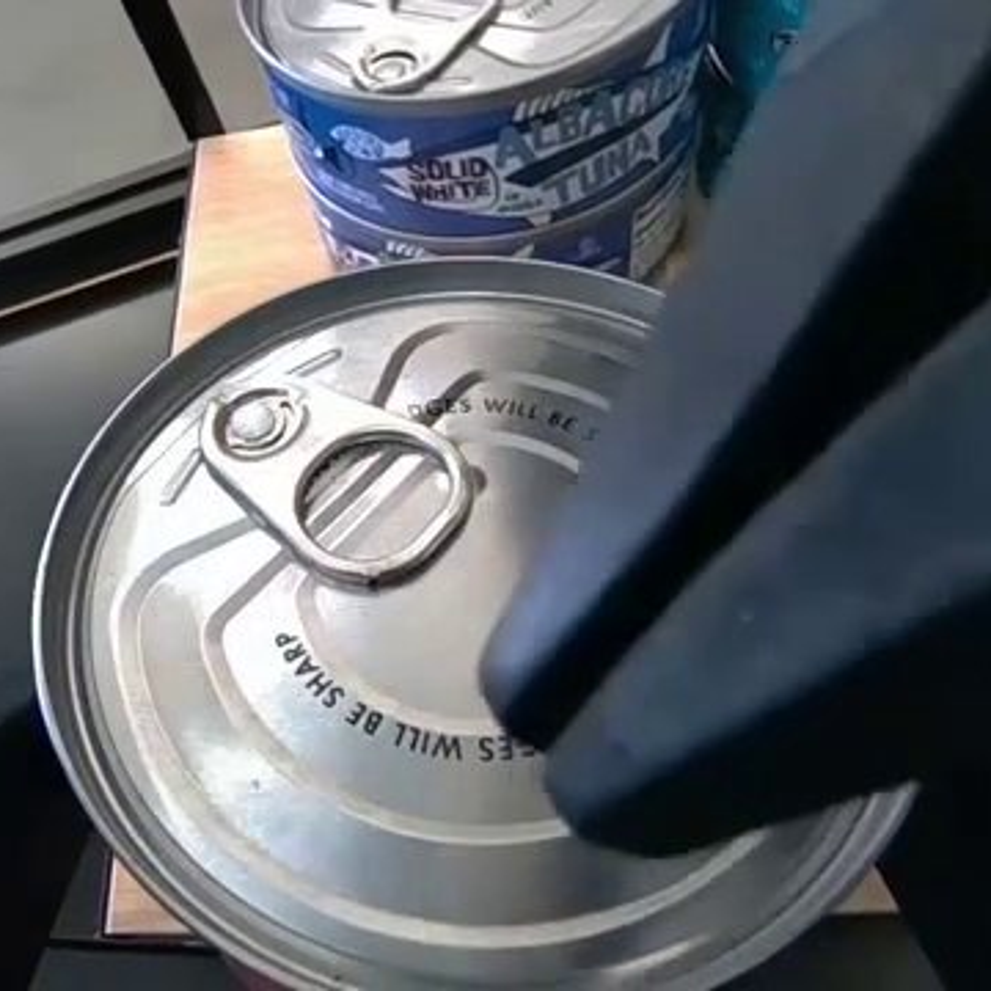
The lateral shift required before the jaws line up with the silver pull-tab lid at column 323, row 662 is 0.017 m left.
